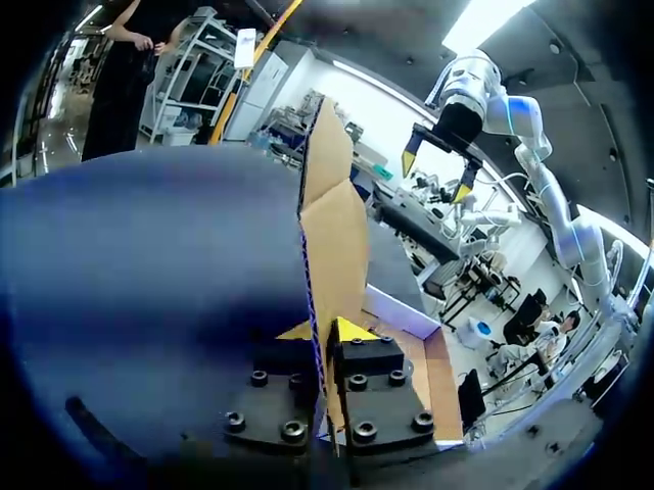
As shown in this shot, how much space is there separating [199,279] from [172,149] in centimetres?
39.6

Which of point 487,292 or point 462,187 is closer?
point 462,187

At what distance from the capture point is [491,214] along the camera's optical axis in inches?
45.90

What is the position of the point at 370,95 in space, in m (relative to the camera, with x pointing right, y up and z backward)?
(0.924, 3.217, -3.955)

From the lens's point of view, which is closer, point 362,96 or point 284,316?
point 284,316

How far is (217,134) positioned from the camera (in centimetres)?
87.8

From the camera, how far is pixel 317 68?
12.679 ft

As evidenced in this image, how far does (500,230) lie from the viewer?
1.317 metres

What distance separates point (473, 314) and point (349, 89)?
5181mm

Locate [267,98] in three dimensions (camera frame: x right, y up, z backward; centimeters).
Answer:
(-125.9, 290.5, -360.6)

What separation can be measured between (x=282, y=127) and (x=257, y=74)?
138.7 centimetres

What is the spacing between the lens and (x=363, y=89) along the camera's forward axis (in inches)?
154.53

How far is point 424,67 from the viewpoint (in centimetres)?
296.9

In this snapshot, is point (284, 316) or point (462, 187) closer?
point (284, 316)

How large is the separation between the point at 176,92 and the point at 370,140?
388.3cm

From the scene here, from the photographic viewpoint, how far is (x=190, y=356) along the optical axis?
0.401ft

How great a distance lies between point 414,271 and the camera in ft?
6.599

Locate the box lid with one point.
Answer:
(336, 235)
